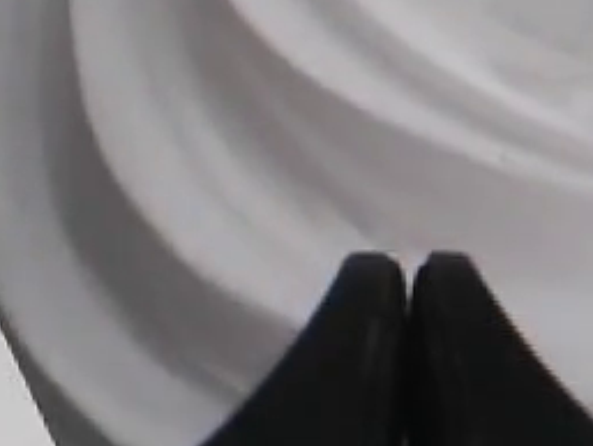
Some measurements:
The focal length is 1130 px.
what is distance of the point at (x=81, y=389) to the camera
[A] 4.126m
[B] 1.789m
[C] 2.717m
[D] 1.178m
B
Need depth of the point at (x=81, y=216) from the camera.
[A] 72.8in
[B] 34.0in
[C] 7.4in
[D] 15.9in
A
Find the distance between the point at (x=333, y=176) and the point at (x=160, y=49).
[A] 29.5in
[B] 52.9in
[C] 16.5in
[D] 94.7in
C
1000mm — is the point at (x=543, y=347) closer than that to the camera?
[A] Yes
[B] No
B
